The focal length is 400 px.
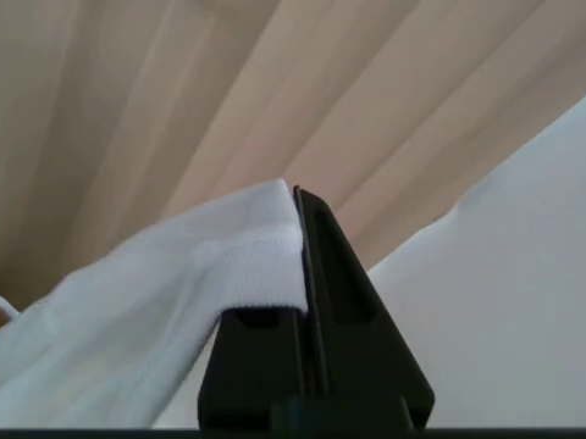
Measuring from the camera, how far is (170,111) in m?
0.705

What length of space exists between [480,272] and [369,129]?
0.404 metres

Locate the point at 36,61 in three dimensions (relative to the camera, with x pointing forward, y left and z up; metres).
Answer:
(0.608, 0.418, 0.258)

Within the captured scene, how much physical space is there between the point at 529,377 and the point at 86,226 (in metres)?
0.947

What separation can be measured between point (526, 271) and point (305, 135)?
0.507 m

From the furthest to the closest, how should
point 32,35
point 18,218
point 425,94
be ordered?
point 18,218
point 425,94
point 32,35

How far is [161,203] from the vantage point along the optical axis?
0.852 meters

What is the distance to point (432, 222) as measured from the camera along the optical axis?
0.981 metres

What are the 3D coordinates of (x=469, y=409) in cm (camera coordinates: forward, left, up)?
(81.2, -34.9, -37.8)

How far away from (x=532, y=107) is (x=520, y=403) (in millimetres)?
543

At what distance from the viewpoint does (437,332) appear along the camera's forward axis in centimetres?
92.6

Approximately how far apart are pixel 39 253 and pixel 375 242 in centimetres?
85.6

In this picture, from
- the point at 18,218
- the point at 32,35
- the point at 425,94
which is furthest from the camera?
the point at 18,218

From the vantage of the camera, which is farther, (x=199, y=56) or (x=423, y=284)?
(x=423, y=284)

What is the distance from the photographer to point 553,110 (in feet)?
2.551

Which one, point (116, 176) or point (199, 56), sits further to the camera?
point (116, 176)

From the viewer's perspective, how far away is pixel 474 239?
0.926 metres

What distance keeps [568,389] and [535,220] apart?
0.315 metres

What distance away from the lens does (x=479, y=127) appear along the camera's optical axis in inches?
31.24

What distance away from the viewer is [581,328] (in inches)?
27.91

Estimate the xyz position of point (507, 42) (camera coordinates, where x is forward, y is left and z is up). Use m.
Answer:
(0.670, -0.348, 0.289)

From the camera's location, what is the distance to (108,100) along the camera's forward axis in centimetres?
66.6

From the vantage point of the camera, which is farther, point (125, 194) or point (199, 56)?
point (125, 194)
